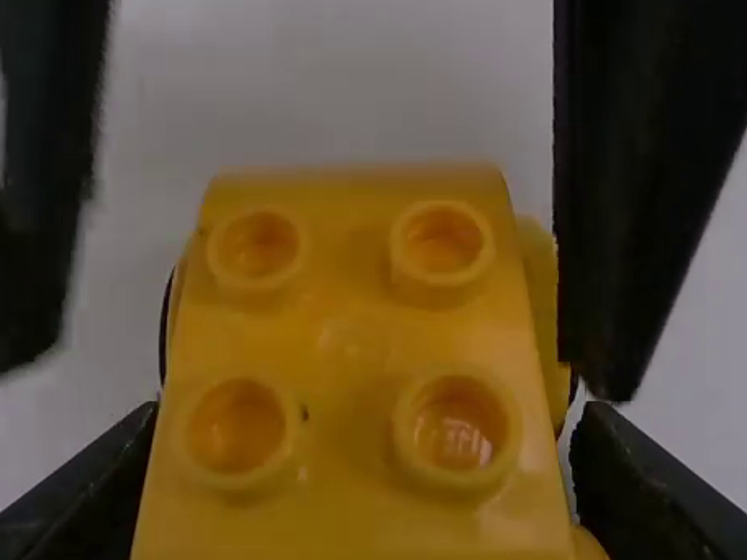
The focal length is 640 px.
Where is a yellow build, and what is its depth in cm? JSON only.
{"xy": [346, 351], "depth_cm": 5.9}
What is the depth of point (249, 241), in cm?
6.5
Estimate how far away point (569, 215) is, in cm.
7.2
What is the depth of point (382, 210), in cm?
6.9
